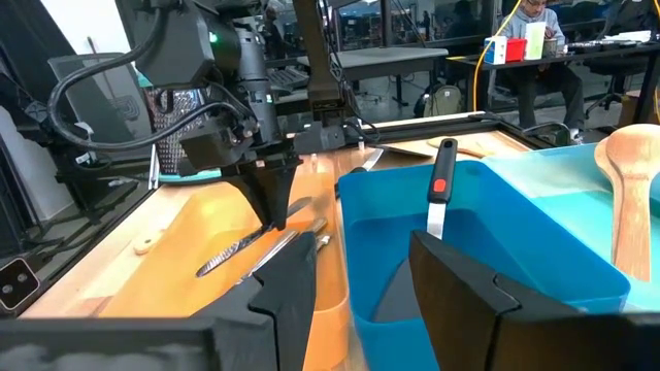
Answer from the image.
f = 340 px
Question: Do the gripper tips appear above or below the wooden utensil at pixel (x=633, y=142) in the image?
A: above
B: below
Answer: B

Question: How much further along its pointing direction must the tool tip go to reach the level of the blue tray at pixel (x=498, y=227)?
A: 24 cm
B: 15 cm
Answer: A

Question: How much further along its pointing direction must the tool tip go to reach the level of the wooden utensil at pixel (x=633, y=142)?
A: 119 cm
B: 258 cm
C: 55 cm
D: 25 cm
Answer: D

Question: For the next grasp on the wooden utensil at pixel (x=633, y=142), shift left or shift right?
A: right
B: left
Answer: A

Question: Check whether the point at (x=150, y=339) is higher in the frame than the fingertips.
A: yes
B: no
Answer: B

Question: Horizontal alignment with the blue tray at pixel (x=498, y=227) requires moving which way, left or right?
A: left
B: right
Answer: B

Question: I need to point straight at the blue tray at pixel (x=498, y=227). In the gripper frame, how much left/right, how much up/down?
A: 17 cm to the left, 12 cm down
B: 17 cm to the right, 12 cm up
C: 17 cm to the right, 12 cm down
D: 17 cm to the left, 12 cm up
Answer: C

